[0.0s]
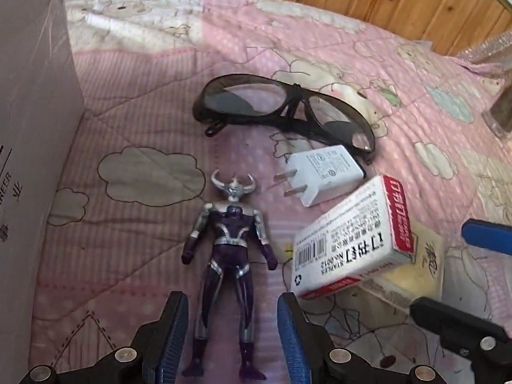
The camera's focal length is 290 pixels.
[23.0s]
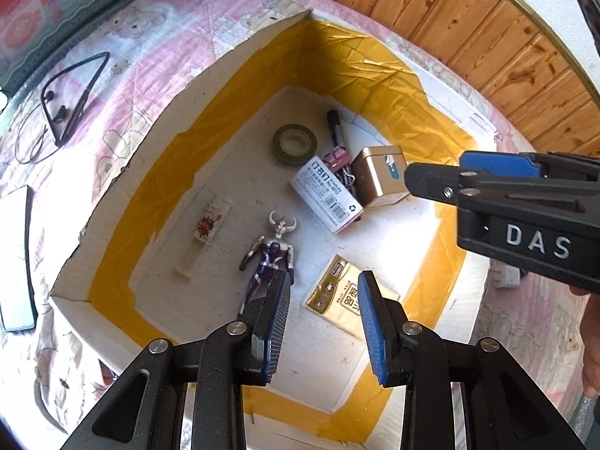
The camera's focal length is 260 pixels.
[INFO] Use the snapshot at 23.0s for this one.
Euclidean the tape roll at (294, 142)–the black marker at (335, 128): 5.1 centimeters
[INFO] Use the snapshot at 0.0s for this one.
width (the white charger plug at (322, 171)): 3.3 centimeters
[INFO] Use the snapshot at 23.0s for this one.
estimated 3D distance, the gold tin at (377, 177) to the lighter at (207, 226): 16.1 centimeters
